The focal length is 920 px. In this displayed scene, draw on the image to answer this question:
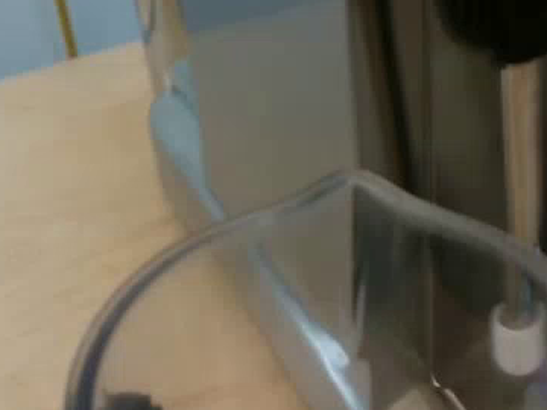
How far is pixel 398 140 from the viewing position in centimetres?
20.2

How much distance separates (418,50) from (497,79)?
1.7cm

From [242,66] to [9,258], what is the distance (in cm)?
17.9

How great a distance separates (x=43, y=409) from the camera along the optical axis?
1.067ft

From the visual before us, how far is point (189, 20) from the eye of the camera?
284 mm

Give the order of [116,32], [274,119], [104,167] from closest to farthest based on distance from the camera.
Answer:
[274,119], [104,167], [116,32]

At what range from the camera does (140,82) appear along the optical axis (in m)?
0.48

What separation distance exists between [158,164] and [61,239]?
0.06 metres

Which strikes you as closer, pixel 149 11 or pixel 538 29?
pixel 538 29

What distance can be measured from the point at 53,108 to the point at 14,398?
18.5 cm

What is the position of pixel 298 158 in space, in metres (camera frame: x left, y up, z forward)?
(-0.006, 0.012, 0.235)

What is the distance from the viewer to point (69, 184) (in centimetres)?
42.2

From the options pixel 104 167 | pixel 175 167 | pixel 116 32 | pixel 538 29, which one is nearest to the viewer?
pixel 538 29

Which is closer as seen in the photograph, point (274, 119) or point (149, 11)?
point (274, 119)

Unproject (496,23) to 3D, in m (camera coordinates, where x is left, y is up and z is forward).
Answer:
(-0.039, 0.032, 0.165)

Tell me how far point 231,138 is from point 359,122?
9.0 cm

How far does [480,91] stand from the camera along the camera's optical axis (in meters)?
0.19

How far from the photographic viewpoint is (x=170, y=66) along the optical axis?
366mm

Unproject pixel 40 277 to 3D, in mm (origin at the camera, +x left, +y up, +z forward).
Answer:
(94, -29, 377)

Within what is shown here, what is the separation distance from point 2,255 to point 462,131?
24.8cm

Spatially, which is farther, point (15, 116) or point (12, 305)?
point (15, 116)

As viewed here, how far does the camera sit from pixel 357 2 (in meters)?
0.18

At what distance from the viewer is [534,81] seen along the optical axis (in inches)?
6.91
